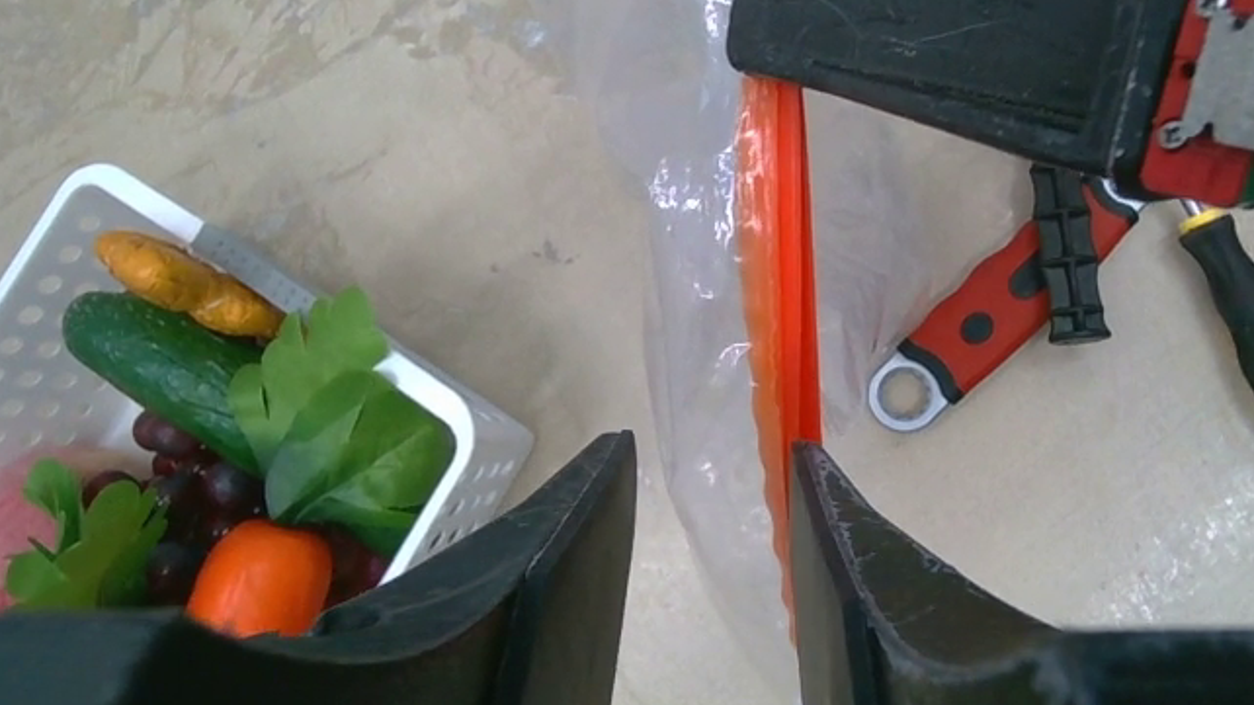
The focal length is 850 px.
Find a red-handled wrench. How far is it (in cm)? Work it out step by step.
Position in the image: (993, 313)
Edges: (875, 415), (1039, 271)
Size in pixels = sqrt((1039 - 875)^2 + (415 - 271)^2) = 218 px
Physical size ≈ 9.0 cm
Distance from the camera = focal length * physical size / size in pixels = 850 * 9.0 / 218 = 35.1 cm
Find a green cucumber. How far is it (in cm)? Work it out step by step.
Position in the image: (141, 346)
Edges: (150, 408), (202, 328)
Size in pixels = sqrt((202 - 150)^2 + (408 - 328)^2) = 95 px
Physical size ≈ 3.5 cm
Distance from the camera = focal length * physical size / size in pixels = 850 * 3.5 / 95 = 31.3 cm
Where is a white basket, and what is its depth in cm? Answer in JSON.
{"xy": [14, 397], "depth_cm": 35.7}
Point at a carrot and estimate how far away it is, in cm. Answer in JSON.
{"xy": [268, 571], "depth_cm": 29.9}
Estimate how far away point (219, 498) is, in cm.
33.5
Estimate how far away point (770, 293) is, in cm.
14.4
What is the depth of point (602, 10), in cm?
40.0
